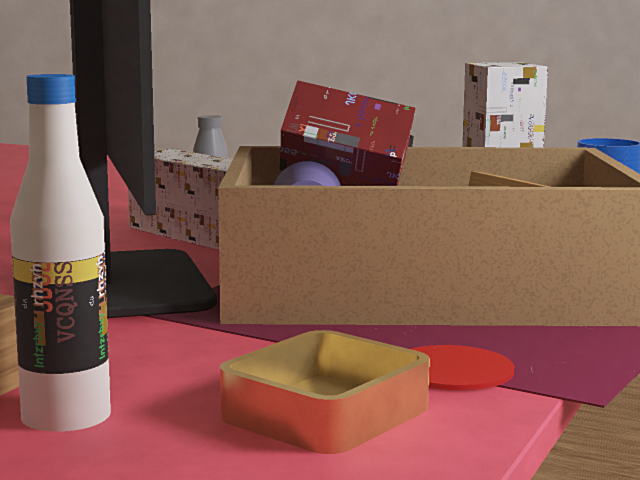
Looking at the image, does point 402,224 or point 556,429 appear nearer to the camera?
point 556,429

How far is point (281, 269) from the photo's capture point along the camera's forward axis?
3.169 feet

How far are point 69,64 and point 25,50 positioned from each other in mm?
167

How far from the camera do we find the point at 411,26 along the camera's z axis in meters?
4.177

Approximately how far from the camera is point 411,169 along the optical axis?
1196 mm

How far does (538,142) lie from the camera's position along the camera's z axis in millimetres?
1259

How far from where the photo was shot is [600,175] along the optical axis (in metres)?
1.126

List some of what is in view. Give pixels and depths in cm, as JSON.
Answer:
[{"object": "coaster", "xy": [465, 367], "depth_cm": 85.5}, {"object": "box", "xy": [346, 134], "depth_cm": 110.9}]

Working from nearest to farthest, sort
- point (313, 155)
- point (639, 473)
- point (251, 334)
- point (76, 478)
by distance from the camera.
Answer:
1. point (76, 478)
2. point (251, 334)
3. point (313, 155)
4. point (639, 473)

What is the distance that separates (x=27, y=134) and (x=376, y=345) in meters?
3.616

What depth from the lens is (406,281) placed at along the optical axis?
3.176 ft

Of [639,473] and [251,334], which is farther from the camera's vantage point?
[639,473]

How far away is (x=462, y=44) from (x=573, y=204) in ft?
10.941

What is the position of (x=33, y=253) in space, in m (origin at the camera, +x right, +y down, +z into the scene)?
(-0.183, 0.009, 0.718)

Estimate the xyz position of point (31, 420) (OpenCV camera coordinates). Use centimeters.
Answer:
(-19.2, 12.0, 74.7)

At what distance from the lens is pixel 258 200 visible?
953 mm

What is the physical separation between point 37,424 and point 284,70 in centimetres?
353.2

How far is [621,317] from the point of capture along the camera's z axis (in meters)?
0.975
